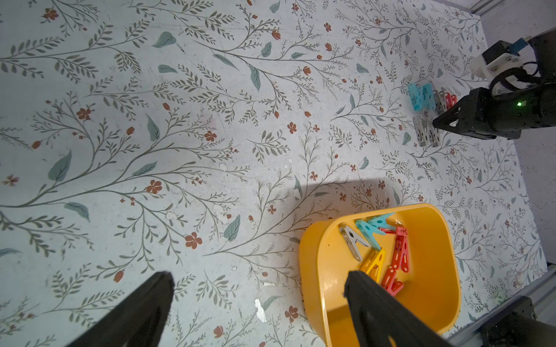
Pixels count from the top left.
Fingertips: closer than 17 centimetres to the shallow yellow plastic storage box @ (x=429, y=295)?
no
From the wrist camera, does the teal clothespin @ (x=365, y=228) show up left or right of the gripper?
right
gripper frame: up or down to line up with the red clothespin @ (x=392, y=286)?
down
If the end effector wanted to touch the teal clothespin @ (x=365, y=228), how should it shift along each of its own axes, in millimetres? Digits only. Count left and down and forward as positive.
-161, 133, 181
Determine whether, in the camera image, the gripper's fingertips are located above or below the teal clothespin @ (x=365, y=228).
below
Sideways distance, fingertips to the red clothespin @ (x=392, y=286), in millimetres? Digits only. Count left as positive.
-212
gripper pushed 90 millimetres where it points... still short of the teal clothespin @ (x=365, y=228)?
yes
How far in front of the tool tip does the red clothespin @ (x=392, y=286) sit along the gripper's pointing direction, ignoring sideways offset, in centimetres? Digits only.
14.7
